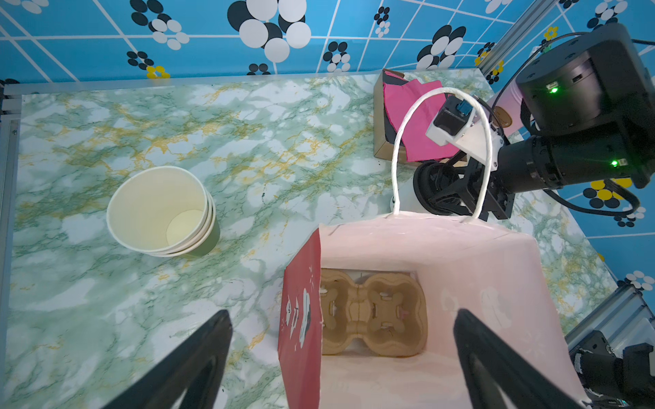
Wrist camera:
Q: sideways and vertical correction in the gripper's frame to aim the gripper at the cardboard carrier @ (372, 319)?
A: right 5.0 cm / down 24.0 cm
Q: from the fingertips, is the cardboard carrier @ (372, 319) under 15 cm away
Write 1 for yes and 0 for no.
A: 0
